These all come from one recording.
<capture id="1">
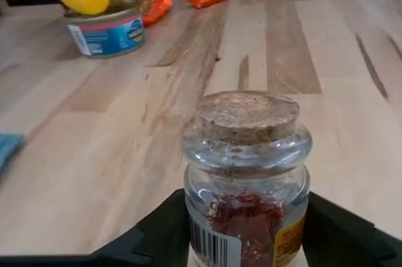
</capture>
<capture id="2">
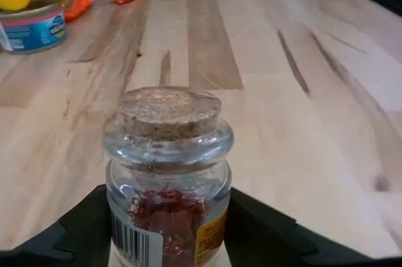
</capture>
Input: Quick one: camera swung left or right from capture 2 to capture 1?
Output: left
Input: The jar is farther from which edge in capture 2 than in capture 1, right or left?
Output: right
